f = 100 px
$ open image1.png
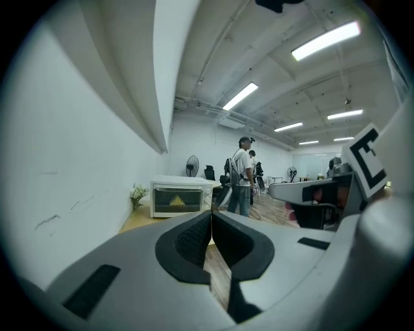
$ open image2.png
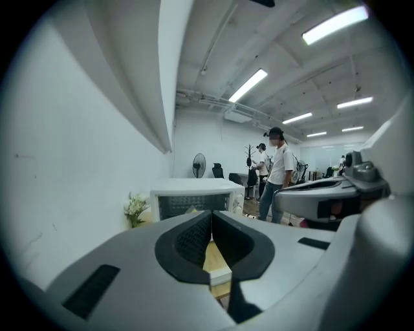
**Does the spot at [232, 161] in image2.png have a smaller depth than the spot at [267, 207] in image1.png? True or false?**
False.

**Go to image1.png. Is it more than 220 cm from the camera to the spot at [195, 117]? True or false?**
True.

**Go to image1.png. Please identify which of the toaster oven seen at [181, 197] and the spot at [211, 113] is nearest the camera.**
The toaster oven seen at [181, 197].

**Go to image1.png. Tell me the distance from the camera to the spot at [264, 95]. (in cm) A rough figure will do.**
220 cm.

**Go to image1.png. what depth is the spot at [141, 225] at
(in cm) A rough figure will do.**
47 cm.

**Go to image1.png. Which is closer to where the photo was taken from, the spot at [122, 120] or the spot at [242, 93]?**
The spot at [122, 120].

